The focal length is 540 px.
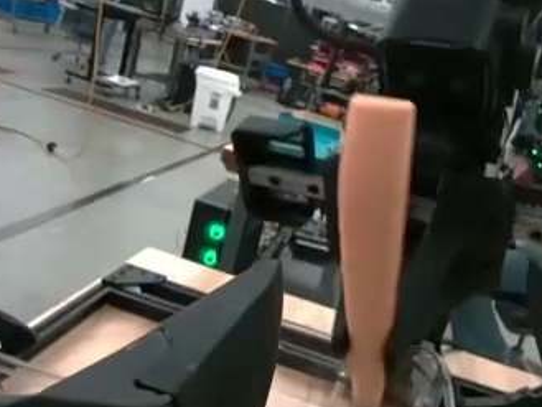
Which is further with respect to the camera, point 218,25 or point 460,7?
point 218,25

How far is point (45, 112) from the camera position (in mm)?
4934

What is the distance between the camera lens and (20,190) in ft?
10.74

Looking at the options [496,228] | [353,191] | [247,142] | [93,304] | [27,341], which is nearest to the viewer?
[353,191]

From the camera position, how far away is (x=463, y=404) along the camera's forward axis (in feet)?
2.03

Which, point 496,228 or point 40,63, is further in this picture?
point 40,63

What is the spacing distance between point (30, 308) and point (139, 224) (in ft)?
3.35

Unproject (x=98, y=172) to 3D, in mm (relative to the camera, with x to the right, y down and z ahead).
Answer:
(-1152, -217, 3877)

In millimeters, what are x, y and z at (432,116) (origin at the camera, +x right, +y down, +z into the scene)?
(70, -38, 224)

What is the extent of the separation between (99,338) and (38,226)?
245.4 centimetres

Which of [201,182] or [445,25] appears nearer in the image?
[445,25]

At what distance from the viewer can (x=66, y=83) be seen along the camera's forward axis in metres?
5.70

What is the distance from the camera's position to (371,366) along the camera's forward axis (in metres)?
0.18

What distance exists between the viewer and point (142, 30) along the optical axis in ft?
18.14

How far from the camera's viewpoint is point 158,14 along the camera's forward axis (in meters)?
5.36

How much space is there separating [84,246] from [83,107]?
3.00 m

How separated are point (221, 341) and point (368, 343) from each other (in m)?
0.11

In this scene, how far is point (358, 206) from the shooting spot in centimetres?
15.8

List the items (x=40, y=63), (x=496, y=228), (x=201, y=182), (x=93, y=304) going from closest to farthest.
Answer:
(x=496, y=228) < (x=93, y=304) < (x=201, y=182) < (x=40, y=63)

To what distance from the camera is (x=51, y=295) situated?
2.35 m

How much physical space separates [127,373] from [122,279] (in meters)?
0.71

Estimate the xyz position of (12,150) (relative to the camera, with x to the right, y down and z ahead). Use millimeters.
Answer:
(-1690, -355, 3863)

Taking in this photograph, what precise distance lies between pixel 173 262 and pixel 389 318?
2.262 ft
